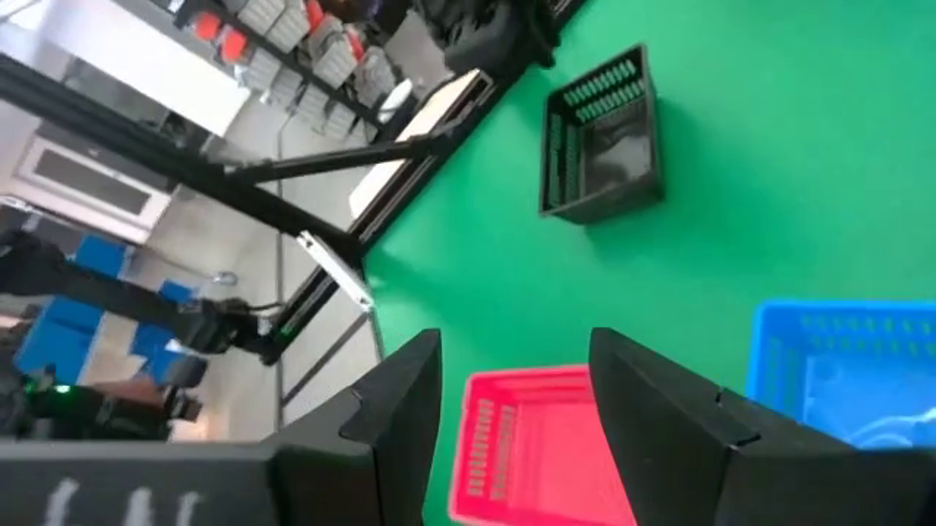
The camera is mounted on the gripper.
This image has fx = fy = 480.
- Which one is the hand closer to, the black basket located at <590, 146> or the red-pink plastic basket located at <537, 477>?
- The red-pink plastic basket
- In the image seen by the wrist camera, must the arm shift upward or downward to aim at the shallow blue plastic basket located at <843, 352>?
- Down
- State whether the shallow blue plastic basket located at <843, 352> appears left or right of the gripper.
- Right
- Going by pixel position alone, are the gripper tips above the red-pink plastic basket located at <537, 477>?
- Yes
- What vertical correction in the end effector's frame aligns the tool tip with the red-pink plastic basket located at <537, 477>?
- 0.239 m down
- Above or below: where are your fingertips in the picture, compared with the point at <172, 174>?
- Below
